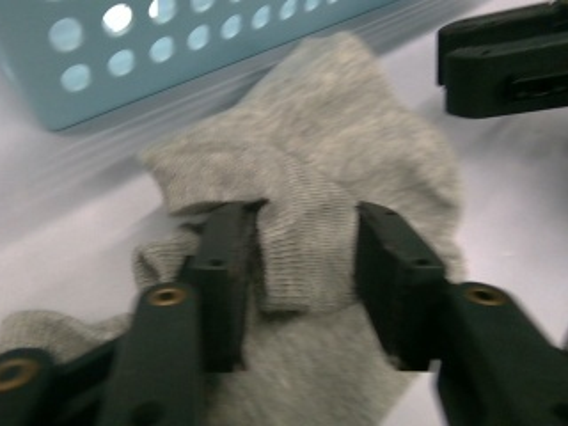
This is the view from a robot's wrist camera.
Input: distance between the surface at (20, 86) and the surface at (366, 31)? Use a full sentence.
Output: The segment joining the surface at (20, 86) and the surface at (366, 31) has a length of 0.163m.
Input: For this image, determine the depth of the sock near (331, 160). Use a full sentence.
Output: The distance from the camera to the sock near (331, 160) is 0.130m.
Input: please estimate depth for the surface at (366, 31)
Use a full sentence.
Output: The estimated depth of the surface at (366, 31) from the camera is 0.202m.
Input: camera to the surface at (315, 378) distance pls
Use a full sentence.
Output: From where the picture was taken, the surface at (315, 378) is about 0.094m away.
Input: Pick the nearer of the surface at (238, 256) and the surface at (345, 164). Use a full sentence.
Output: Between the surface at (238, 256) and the surface at (345, 164), the lens is nearest to the surface at (238, 256).
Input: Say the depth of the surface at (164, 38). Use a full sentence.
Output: The camera depth at the surface at (164, 38) is 0.123m.
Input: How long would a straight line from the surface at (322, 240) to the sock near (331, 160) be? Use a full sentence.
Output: distance from the surface at (322, 240) to the sock near (331, 160) is roughly 0.037m
